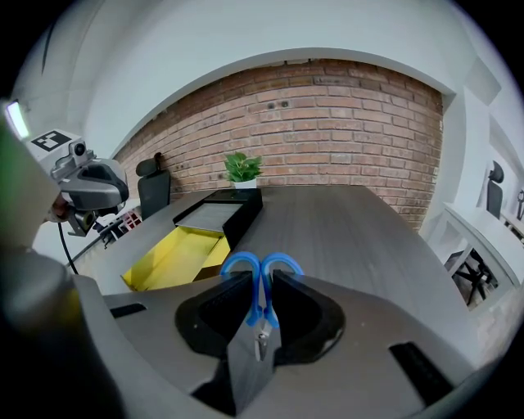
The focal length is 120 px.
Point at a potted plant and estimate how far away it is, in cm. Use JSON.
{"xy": [243, 170], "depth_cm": 50.1}
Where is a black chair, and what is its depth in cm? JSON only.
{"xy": [154, 192], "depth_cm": 84.2}
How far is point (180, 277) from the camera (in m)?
0.232
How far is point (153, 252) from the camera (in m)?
0.260
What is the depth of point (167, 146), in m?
0.796
